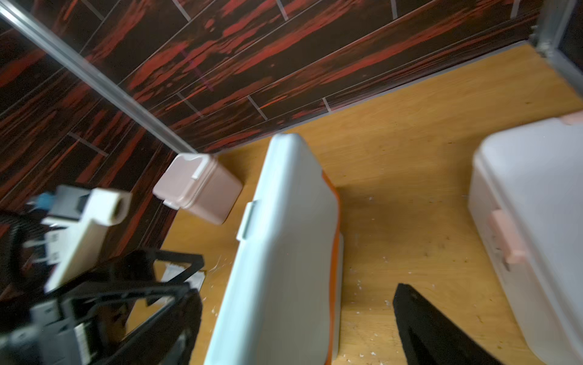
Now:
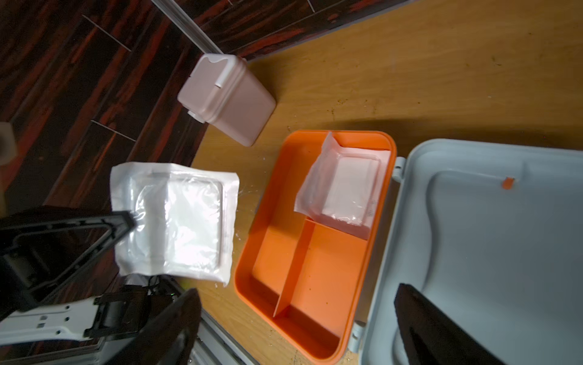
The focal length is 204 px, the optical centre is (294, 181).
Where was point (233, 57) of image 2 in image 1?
[207, 156]
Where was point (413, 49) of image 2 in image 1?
[335, 142]
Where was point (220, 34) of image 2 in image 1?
[191, 135]
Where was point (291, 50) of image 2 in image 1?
[251, 144]
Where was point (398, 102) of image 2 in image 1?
[332, 177]
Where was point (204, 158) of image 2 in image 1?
[174, 242]
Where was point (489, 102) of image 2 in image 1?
[383, 173]
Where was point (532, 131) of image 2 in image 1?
[408, 188]
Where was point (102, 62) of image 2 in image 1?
[79, 167]
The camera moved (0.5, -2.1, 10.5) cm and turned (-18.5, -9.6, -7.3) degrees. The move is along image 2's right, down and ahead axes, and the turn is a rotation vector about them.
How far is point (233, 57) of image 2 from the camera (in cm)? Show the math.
In image 1: (207, 156)
Lens distortion: small, but non-square pixels can throw off triangulation
Estimated depth ≈ 45.2 cm
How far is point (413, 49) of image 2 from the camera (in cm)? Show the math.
In image 1: (335, 142)
Lens distortion: small, but non-square pixels can throw off triangulation
Estimated depth ≈ 38.4 cm
